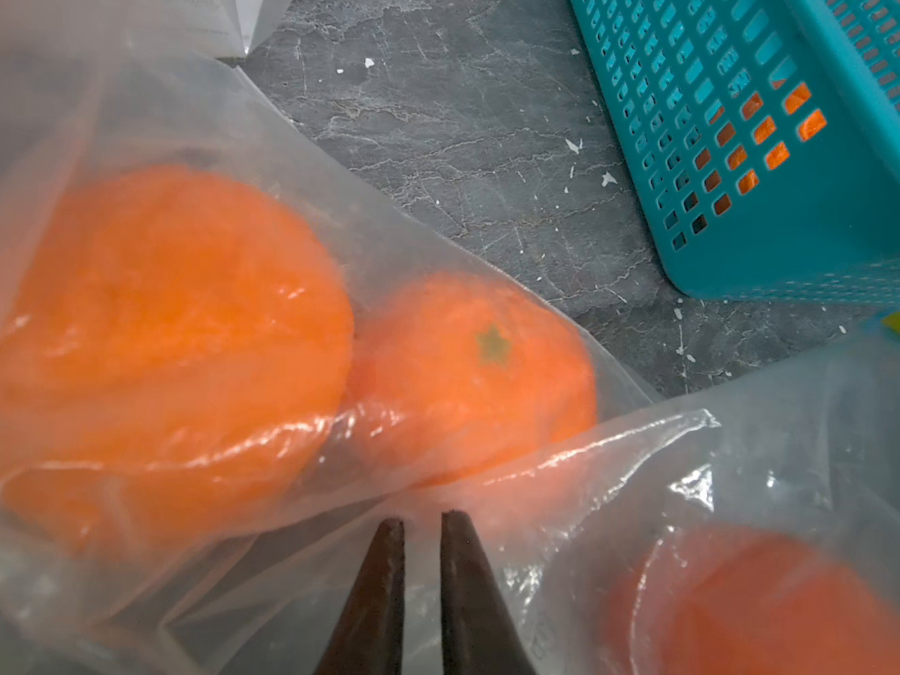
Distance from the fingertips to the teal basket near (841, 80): 15.7 cm.
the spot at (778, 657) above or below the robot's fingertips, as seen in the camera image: Below.
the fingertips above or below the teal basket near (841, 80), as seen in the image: Below.
